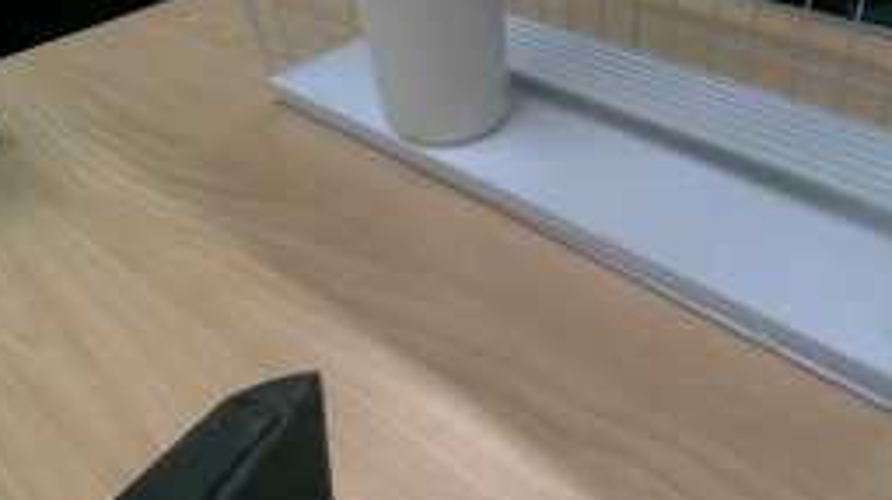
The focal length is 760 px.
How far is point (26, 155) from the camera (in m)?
0.422
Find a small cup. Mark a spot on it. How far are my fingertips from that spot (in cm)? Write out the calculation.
Where the fingertips would meet: pixel (611, 400), depth ≈ 11.2 cm
Small cup: pixel (428, 33), depth ≈ 33.3 cm
Ahead = object depth − fingertip depth = 33.3 − 11.2 = 22.1 cm
Right of the fingertips ≈ -6.3 cm
Down from the fingertips ≈ -14.8 cm
Total distance = √(ahead² + right² + down²) = √(22.1² + (-6.3)² + (-14.8)²) = 27.3 cm
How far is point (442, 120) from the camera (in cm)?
36.5
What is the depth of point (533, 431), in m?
0.271
